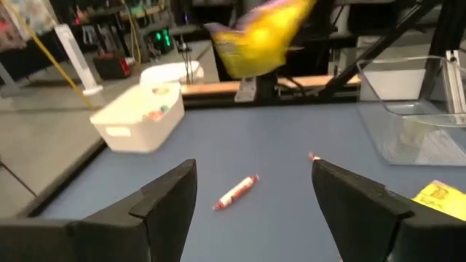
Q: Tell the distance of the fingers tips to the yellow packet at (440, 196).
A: 323 mm
